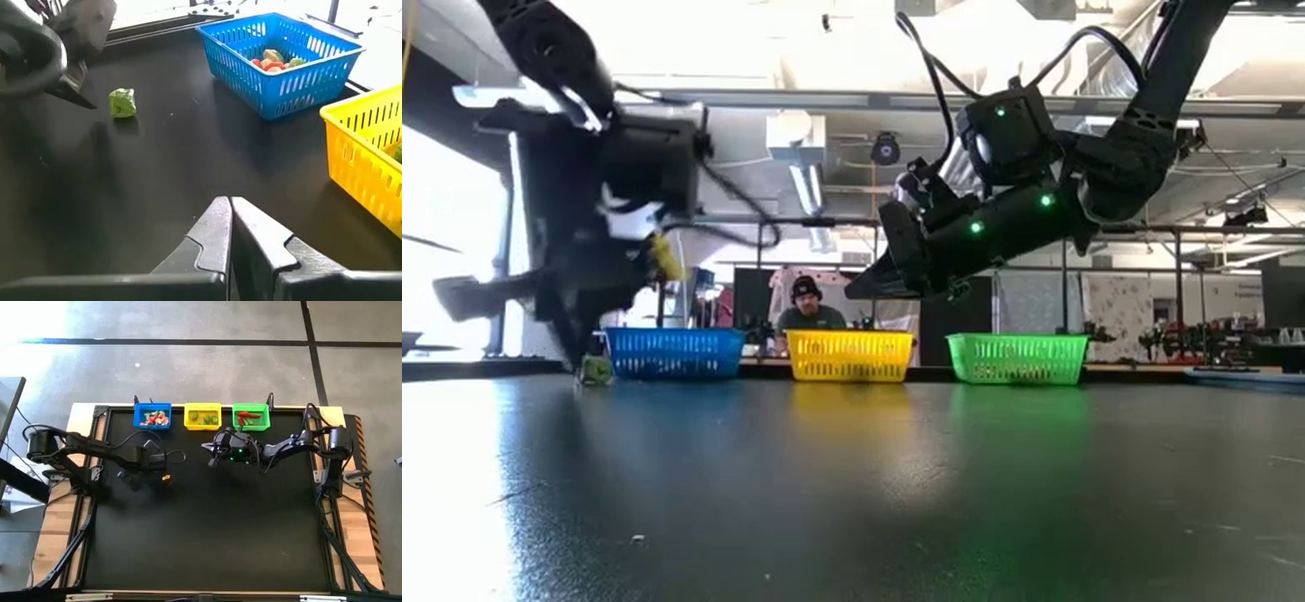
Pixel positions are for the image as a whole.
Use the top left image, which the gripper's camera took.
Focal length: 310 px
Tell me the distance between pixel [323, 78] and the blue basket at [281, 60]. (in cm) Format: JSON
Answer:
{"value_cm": 8.3}
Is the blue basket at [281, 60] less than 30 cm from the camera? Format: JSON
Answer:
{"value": false}
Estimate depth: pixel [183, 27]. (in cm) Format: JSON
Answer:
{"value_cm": 51.2}
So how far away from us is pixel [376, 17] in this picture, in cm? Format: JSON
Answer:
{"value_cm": 297.7}
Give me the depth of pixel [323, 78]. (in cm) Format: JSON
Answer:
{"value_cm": 29.6}
